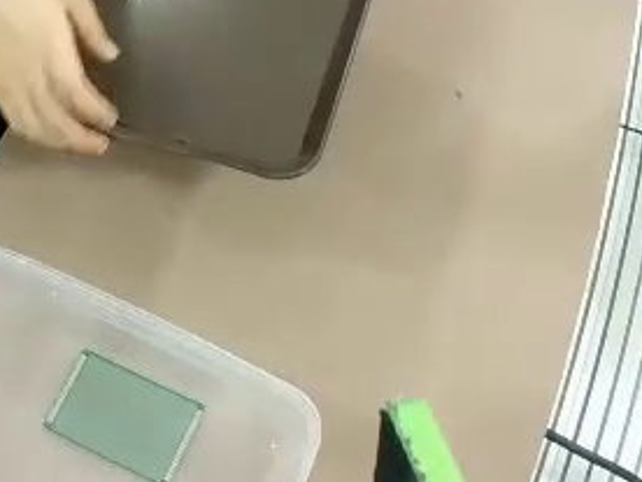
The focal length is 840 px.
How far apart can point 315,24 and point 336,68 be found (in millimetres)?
52

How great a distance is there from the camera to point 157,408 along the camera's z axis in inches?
27.96

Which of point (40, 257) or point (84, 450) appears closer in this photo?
point (84, 450)

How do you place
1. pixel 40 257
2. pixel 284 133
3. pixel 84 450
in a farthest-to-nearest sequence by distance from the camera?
pixel 40 257
pixel 84 450
pixel 284 133

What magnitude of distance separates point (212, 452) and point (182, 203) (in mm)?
236

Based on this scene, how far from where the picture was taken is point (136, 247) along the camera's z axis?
0.762 metres

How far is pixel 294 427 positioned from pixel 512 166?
363 millimetres

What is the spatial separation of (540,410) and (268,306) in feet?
0.903

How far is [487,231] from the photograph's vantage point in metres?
0.823

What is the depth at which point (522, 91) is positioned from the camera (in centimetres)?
89.1

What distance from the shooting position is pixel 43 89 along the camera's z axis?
568 mm

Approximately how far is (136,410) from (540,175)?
46.7cm

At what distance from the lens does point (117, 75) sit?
2.133 ft

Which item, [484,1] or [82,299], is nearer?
[82,299]

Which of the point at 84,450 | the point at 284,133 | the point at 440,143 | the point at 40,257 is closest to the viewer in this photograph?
the point at 284,133

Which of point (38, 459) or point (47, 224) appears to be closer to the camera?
point (38, 459)

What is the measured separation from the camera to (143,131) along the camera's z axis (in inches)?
24.69

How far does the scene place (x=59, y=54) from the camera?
558 millimetres

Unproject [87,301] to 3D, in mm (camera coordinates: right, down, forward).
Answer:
(-183, 50, 646)

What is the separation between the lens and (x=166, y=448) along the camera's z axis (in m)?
0.699

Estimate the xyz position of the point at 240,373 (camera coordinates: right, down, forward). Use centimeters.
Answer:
(-6.0, 10.2, 63.8)

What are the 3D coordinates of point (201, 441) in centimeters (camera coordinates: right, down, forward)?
(-9.9, 17.4, 70.8)

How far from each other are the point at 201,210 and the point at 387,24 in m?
0.299
